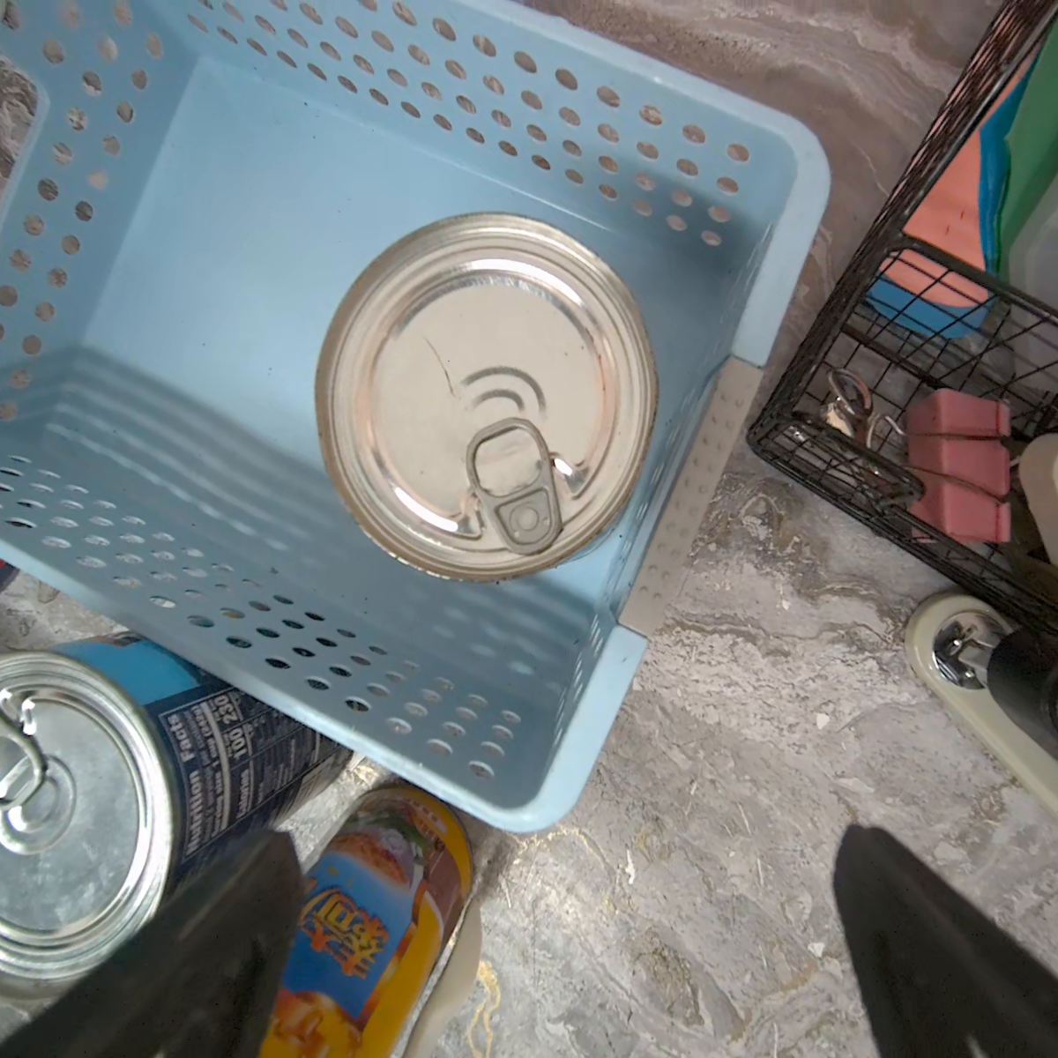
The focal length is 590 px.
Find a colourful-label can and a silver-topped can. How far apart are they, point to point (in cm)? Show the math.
Colourful-label can: pixel (391, 872), depth ≈ 20.8 cm
Silver-topped can: pixel (486, 365), depth ≈ 15.2 cm
Offset across the image ≈ 15.8 cm
Depth offset = 20.8 - 15.2 = 5.6 cm
Total distance = sqrt(offset across the image^2 + depth offset^2) = sqrt(15.8^2 + 5.6^2) = 16.8 cm
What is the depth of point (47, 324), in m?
0.26
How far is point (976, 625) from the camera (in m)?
0.23
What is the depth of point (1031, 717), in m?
0.18
